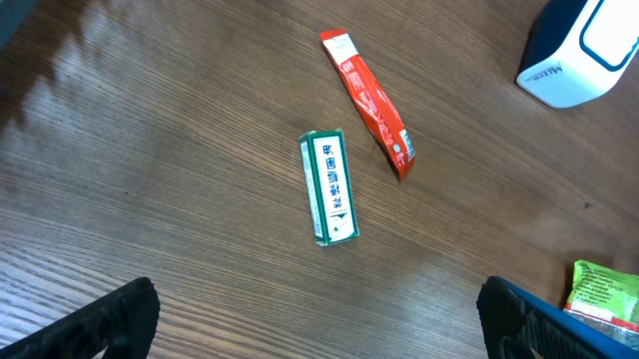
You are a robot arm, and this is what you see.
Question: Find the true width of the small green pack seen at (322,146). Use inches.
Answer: 1.4in

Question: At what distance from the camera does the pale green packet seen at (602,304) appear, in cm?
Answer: 38.7cm

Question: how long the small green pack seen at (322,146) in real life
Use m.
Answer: 0.092m

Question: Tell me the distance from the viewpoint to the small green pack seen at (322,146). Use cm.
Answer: 27.1cm

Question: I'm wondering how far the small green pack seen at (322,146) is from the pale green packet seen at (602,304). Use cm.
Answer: 40.0cm

